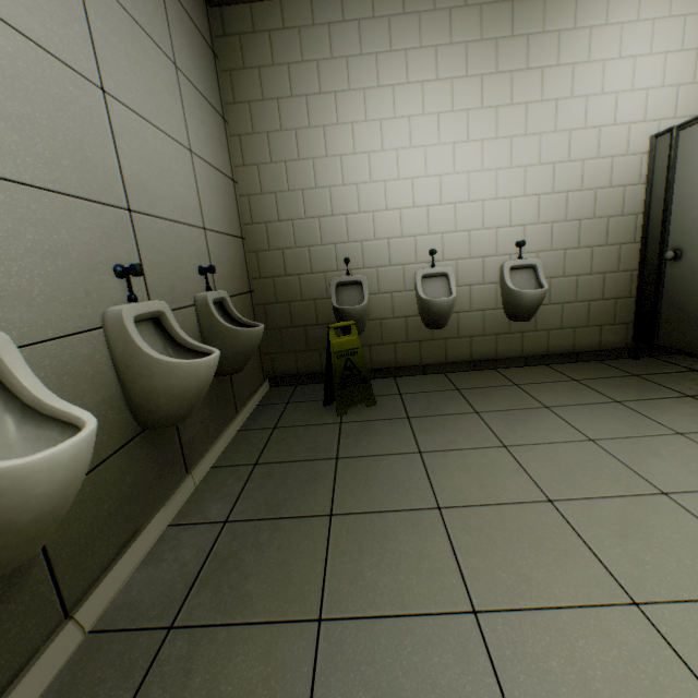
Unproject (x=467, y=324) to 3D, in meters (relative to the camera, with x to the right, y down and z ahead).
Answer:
(1.16, -0.24, 3.42)

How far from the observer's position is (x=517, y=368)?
3.46 metres

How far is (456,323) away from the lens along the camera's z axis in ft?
11.2

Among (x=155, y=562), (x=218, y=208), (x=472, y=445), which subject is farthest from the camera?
(x=218, y=208)

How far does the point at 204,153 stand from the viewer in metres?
2.51

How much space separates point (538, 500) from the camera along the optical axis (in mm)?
1597

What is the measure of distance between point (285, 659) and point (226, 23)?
417 cm

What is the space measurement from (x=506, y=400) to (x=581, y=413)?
49 centimetres

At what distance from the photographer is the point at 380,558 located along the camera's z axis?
4.45 feet

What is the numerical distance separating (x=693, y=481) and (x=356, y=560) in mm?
1606

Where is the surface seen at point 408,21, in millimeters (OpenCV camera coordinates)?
(489, -2698, 2873)

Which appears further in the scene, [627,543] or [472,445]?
[472,445]

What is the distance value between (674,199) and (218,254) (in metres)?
3.64

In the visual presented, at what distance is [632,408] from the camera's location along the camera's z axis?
2.39 m

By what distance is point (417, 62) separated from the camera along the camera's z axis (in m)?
2.94

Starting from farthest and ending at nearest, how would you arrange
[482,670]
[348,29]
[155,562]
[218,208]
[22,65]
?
[348,29] > [218,208] > [155,562] > [22,65] > [482,670]

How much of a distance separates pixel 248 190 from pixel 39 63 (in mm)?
2057

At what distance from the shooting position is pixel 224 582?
1.32 metres

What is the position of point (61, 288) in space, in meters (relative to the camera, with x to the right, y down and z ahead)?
(-0.99, -0.21, 1.21)

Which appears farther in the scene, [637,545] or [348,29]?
[348,29]

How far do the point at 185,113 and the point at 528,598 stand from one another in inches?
121

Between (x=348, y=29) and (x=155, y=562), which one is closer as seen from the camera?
(x=155, y=562)

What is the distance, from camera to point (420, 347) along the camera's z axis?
3.48m
